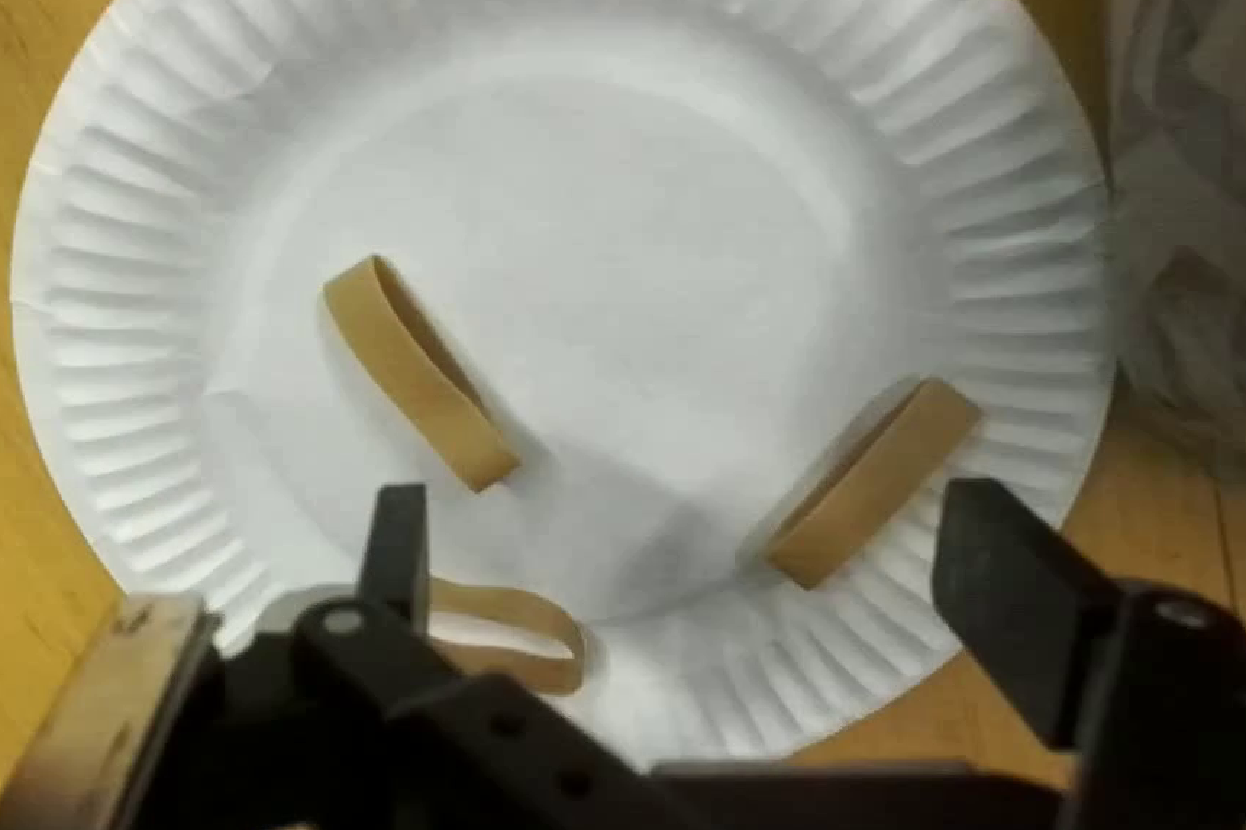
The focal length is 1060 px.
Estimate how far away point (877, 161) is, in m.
0.206
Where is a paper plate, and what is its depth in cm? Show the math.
Position in the image: (686, 126)
Endpoints: (15, 329), (1104, 329)
Size in pixels = 1104 − 15 = 1089 px
True size ≈ 22.5 cm
Distance from the camera = focal length × true size / size in pixels = 1060 × 22.5 / 1089 = 21.9 cm
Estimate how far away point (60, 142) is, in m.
0.214
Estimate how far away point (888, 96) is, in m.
0.198
